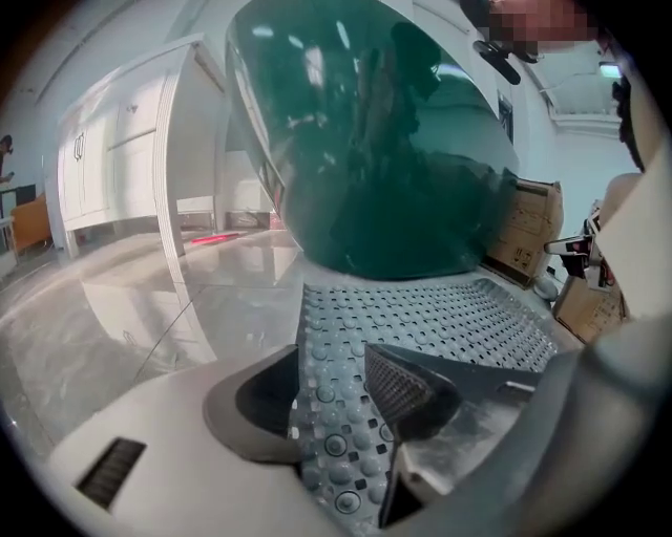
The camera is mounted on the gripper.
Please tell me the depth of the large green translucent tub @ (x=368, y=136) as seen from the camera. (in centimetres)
22.5 centimetres
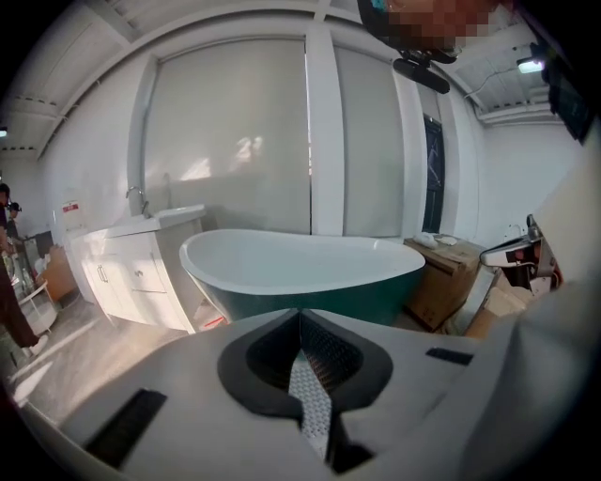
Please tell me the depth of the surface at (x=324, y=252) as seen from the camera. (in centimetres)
102.7 centimetres
